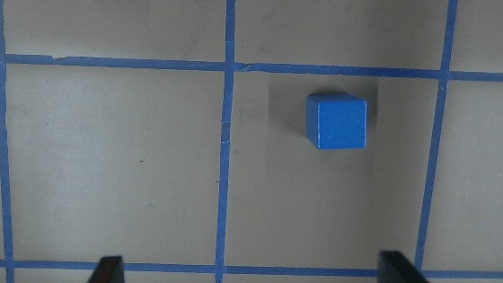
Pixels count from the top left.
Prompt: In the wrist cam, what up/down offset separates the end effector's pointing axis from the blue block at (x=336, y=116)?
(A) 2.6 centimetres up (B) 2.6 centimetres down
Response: A

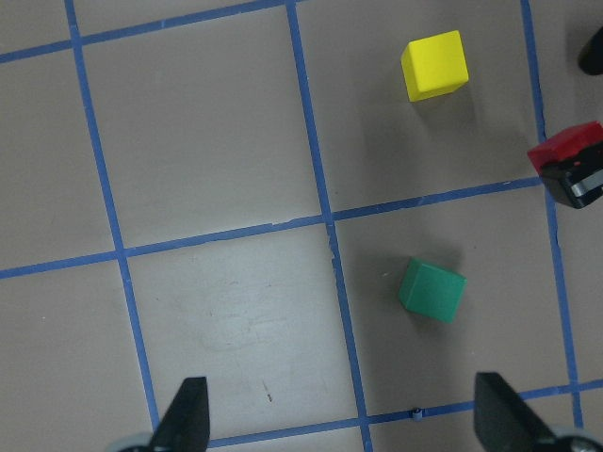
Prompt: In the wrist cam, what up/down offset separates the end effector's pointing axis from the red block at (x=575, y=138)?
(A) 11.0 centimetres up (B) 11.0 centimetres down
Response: A

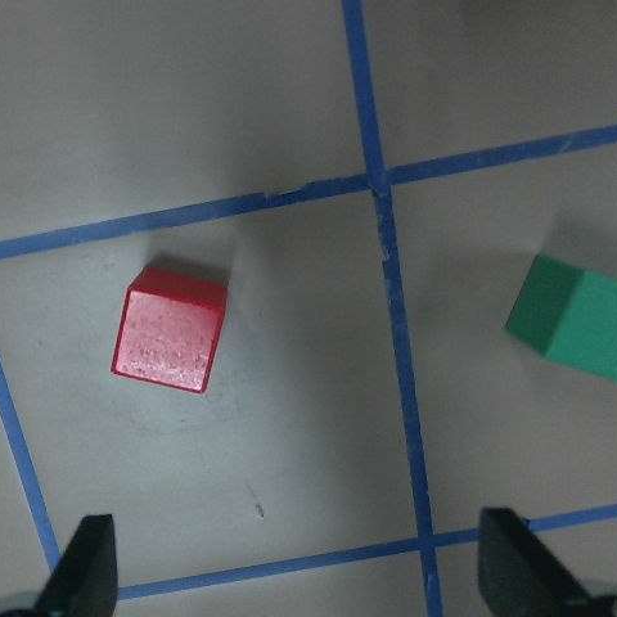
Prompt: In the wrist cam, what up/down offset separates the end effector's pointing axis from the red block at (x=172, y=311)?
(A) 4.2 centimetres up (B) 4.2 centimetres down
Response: A

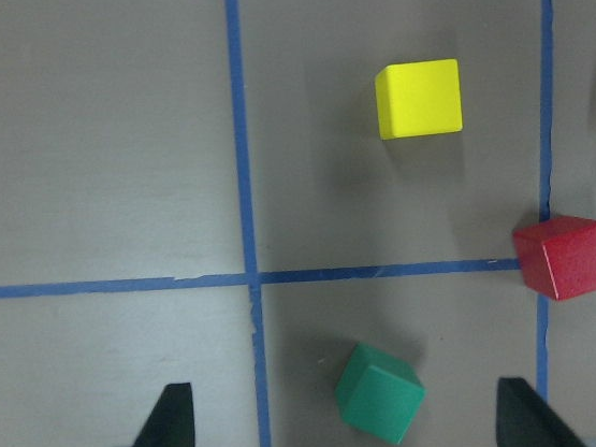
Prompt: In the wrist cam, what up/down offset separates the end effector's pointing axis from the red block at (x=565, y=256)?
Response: 0.3 centimetres up.

